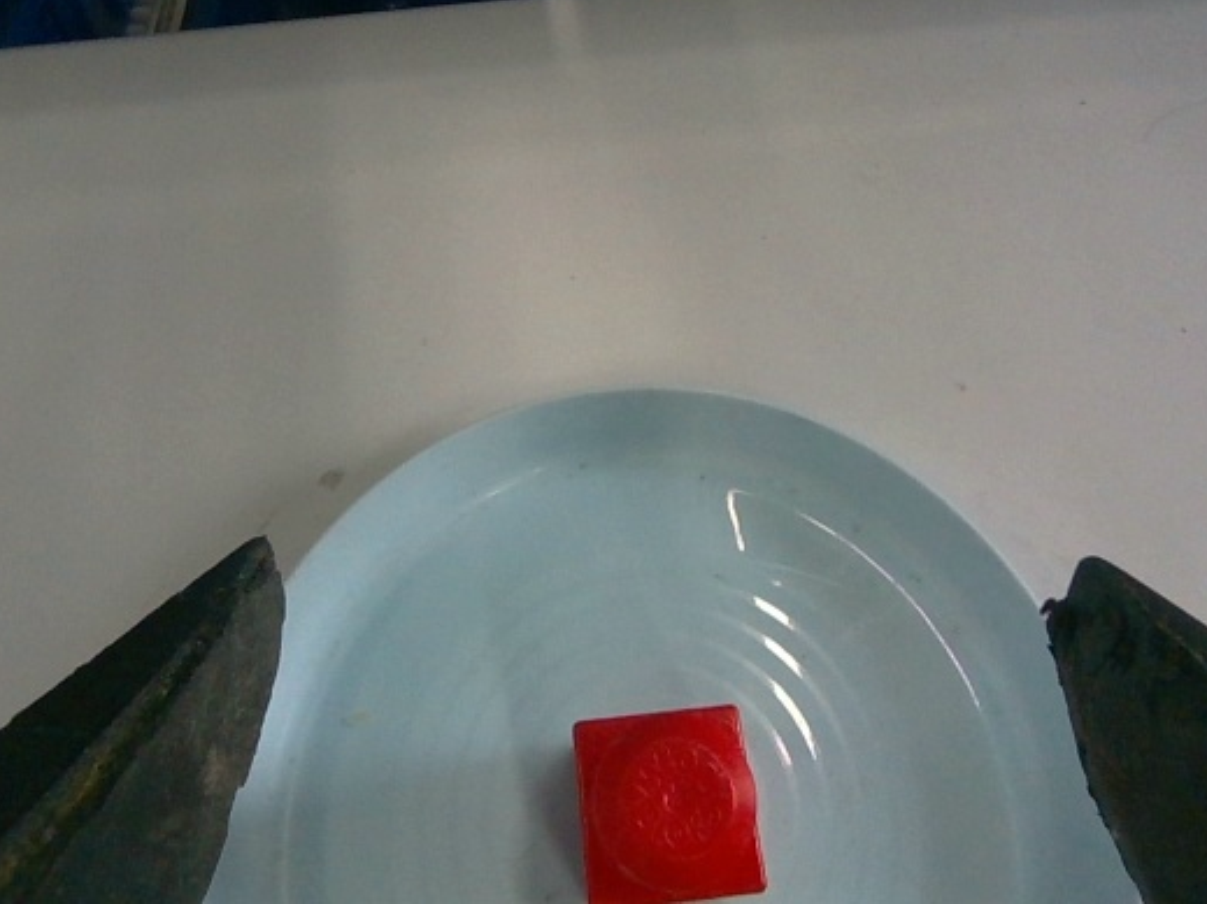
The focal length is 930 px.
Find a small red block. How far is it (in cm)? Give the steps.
Position in the image: (673, 805)
Edges: (580, 817), (758, 798)
Size in pixels = sqrt((758 - 580)^2 + (817 - 798)^2) = 179 px
True size ≈ 3.0 cm
Depth = focal length * true size / size in pixels = 930 * 3.0 / 179 = 15.6 cm
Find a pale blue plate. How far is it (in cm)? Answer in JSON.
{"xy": [526, 721], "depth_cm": 20.4}
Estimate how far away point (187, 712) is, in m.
0.078
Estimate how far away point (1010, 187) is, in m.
0.297
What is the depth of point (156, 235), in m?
0.277
